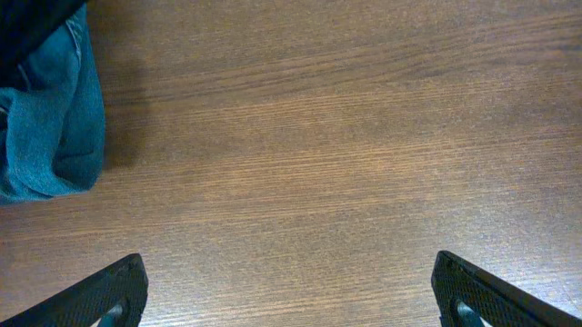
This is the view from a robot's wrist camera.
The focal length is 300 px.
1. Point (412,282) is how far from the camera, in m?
0.216 m
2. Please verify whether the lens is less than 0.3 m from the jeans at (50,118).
yep
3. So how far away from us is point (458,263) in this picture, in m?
0.082 m
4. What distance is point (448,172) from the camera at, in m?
0.228 m
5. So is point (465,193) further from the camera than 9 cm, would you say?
yep
